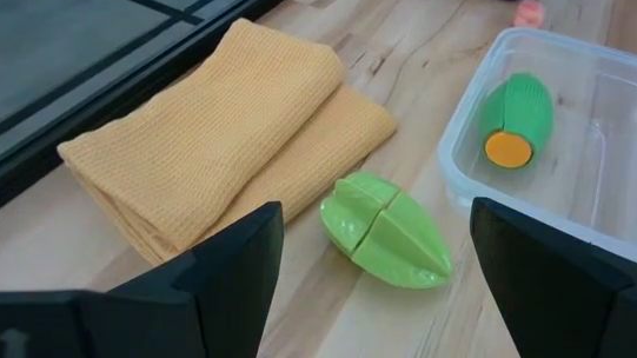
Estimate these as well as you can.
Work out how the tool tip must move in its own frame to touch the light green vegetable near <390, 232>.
Move 1.6 centimeters right, 5.4 centimeters down and 7.8 centimeters forward.
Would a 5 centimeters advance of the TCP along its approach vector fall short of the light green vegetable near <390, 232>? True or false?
True.
